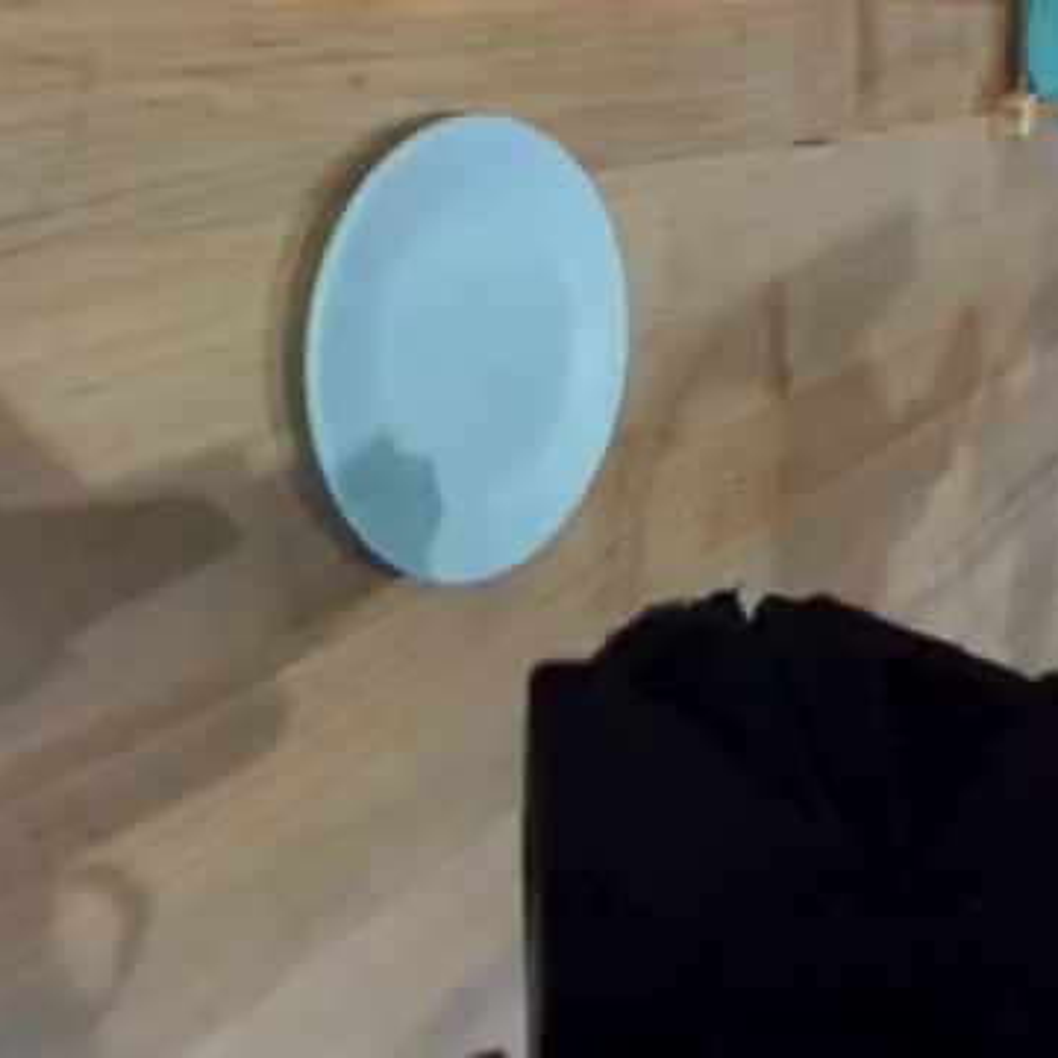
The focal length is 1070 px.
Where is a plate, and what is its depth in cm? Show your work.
Pixel: (468, 342)
Opposite edges: (454, 116), (454, 583)
Span in the image = 583 - 116 = 467 px
Real span: about 11.3 cm
Distance from the camera = focal length * real span / span in the image = 1070 * 11.3 / 467 = 25.9 cm
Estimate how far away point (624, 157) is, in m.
0.306
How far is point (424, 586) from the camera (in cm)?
28.0
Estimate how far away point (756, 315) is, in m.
0.379
